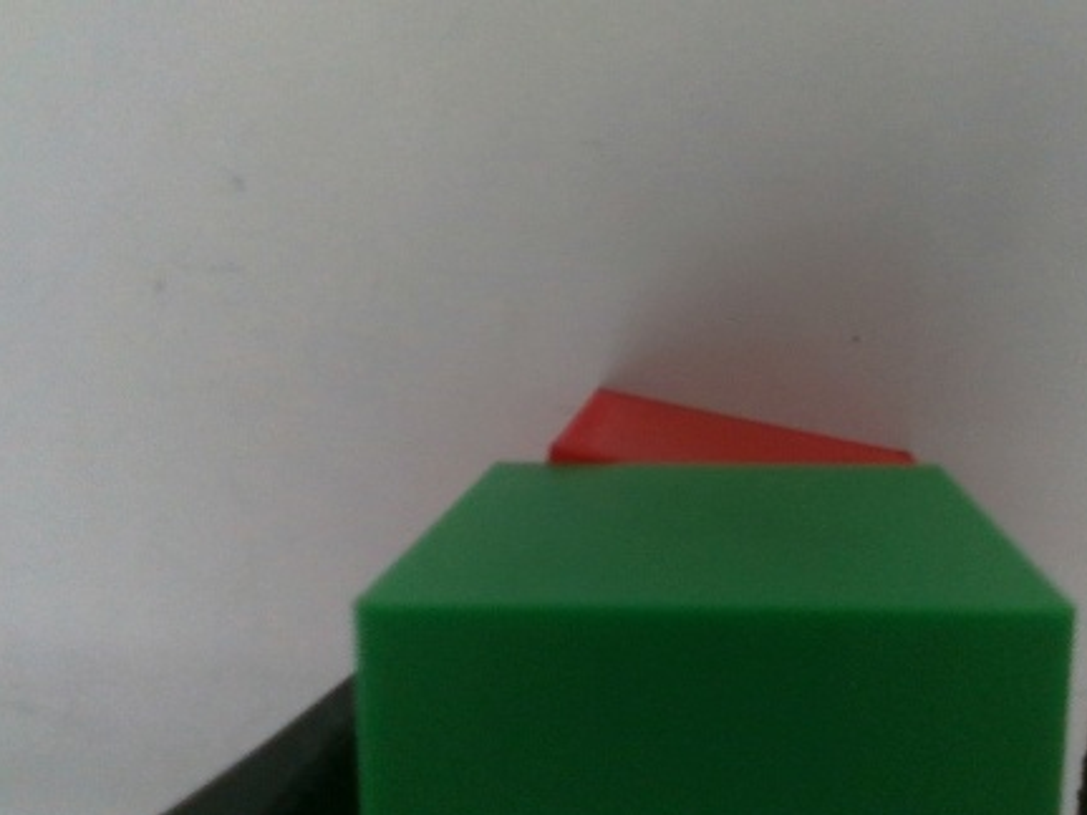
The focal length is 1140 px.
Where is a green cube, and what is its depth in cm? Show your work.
Location: (712, 680)
Edges: (359, 686), (1065, 686)
Size in the image = 1065 - 359 = 706 px
Real size ≈ 6.0 cm
Distance = focal length × real size / size in the image = 1140 × 6.0 / 706 = 9.7 cm
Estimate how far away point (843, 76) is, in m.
0.16
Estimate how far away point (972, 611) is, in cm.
9.5
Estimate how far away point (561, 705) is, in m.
0.09
